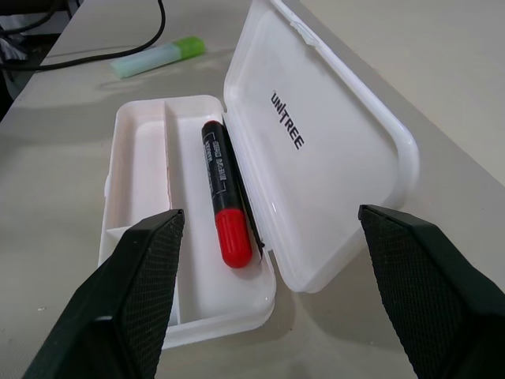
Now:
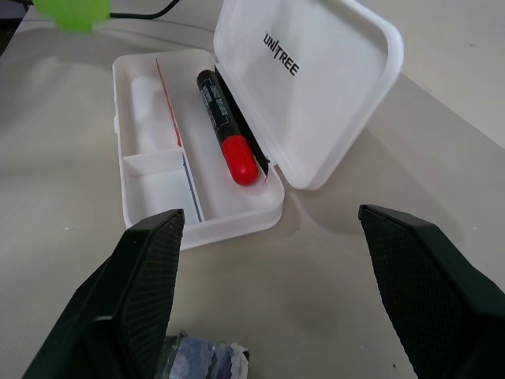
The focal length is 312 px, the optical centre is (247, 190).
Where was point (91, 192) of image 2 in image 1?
[70, 263]
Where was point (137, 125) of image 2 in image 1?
[132, 182]
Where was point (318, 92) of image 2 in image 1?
[321, 179]
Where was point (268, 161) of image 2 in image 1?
[263, 245]
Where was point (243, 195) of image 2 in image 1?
[233, 280]
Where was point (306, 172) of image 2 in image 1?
[303, 270]
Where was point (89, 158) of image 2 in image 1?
[76, 220]
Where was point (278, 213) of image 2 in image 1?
[268, 313]
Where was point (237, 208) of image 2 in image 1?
[224, 297]
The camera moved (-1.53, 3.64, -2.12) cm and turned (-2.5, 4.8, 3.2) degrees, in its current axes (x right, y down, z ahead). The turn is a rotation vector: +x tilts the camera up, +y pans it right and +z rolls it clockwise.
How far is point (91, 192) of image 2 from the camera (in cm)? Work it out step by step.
In image 1: (70, 263)
Lens distortion: small
Corrected for the turn = (70, 263) rotated by (2.5, -4.8, -3.2) degrees = (40, 263)
Shift in y = 263 - 192 = 71 px
Pixels from centre = 263 - 190 = 73 px
Depth = (focal length * move down - pixels from centre * move ahead) / shift = (312 * 3.64 - 73 * (-2.12)) / 71 = (1135.68 - (-154.76)) / 71 = 1290.44 / 71 = 18.2 cm
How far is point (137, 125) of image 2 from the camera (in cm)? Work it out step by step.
In image 1: (132, 182)
Lens distortion: small
Corrected for the turn = (132, 182) rotated by (2.5, -4.8, -3.2) degrees = (100, 175)
Shift in y = 175 - 125 = 50 px
Pixels from centre = 175 - 190 = -15 px
Depth = (focal length * move down - pixels from centre * move ahead) / shift = (312 * 3.64 - (-15) * (-2.12)) / 50 = (1135.68 - 31.8) / 50 = 1103.88 / 50 = 22.1 cm
